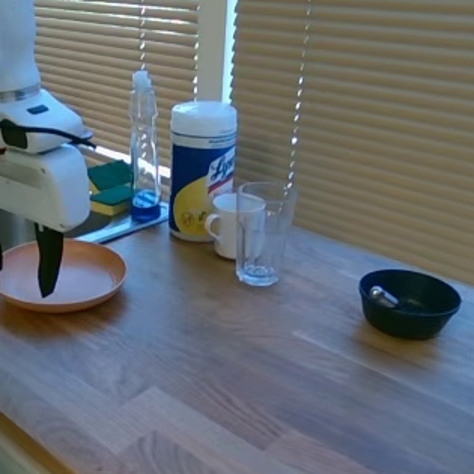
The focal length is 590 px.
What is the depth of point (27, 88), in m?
0.542
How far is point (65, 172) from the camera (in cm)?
54.4
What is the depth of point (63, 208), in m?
0.556
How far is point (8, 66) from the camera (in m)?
0.520
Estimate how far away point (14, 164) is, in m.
0.578
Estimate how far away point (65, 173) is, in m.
0.544
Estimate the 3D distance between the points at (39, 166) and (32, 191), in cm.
4.0
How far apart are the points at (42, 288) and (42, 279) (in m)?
0.012
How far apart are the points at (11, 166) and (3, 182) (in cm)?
2.3
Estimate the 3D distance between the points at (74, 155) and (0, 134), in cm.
6.8
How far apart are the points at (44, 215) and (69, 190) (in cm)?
4.5
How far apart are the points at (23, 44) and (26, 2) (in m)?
0.033
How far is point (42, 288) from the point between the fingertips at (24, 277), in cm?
4.5
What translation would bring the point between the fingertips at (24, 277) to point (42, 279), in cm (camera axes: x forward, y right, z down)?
-4.0, 2.9, 0.5
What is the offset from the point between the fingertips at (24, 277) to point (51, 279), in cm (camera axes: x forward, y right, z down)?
-3.7, 3.8, 0.5
